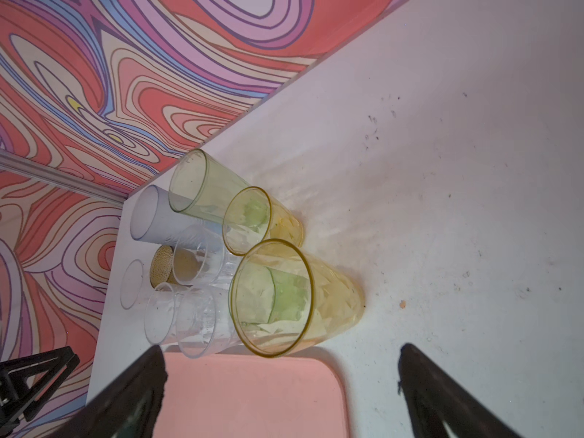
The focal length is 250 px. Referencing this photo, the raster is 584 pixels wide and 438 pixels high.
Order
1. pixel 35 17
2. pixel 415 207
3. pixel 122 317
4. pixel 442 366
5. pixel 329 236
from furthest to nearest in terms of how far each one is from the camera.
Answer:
pixel 122 317, pixel 35 17, pixel 329 236, pixel 415 207, pixel 442 366

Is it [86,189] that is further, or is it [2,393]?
[86,189]

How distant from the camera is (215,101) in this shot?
1.738ft

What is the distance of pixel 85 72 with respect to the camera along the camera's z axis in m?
0.45

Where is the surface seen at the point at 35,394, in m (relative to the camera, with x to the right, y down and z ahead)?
(-0.316, 0.202, 0.283)

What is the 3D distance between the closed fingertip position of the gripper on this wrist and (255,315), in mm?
135

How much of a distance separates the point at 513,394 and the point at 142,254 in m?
0.70

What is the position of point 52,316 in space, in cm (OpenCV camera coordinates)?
(-65.0, 24.6, 62.5)

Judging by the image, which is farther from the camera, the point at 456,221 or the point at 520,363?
the point at 456,221

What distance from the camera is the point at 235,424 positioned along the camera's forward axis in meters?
0.33

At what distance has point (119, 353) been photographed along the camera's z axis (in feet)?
1.83

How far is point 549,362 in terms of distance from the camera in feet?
0.66

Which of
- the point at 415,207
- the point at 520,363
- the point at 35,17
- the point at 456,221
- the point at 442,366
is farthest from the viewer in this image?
the point at 35,17

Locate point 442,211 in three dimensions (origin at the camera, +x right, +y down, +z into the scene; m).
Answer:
(0.156, -0.007, 0.267)

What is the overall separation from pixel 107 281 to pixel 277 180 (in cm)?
70.5

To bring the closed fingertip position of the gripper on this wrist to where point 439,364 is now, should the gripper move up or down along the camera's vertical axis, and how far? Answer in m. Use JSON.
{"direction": "down", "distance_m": 0.075}

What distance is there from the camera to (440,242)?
10.27 inches

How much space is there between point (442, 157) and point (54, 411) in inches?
38.42

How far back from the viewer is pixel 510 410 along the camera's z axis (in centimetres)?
20.4

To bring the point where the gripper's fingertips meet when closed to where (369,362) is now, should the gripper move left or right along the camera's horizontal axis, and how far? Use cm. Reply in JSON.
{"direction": "right", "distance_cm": 8.8}

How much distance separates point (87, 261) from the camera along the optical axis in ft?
2.36

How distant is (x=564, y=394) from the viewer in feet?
0.63

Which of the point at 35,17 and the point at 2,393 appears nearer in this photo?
the point at 2,393

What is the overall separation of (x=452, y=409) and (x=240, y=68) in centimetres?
53.4

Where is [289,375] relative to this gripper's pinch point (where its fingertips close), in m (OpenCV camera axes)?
(0.003, 0.133, 0.215)

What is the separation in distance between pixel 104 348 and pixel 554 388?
821 millimetres

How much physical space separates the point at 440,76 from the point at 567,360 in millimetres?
284
